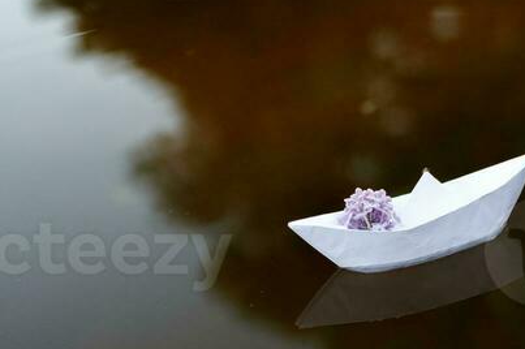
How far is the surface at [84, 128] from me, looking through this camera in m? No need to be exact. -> 1.3
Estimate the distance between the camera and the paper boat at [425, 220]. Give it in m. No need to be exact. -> 1.2
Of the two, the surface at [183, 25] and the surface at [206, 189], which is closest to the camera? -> surface at [206, 189]
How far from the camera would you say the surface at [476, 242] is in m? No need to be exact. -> 1.2
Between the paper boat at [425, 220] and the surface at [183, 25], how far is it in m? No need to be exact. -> 0.4
